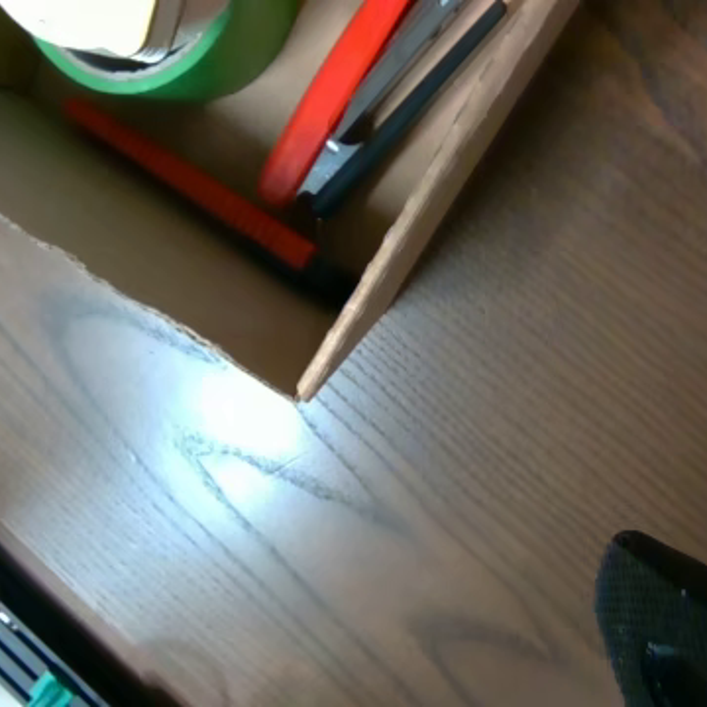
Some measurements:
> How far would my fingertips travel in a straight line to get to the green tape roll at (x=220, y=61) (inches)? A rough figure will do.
7 inches.
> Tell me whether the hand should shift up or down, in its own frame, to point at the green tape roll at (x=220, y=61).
Up.
